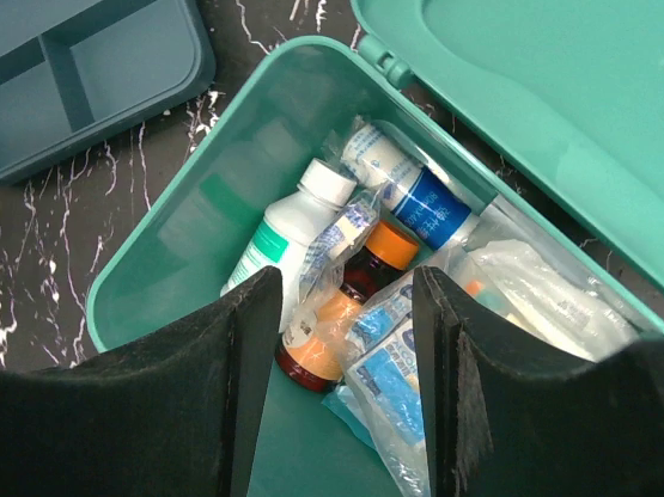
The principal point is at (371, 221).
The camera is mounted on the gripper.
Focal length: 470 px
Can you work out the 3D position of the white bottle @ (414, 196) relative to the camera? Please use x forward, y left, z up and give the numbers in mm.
(250, -23, 13)

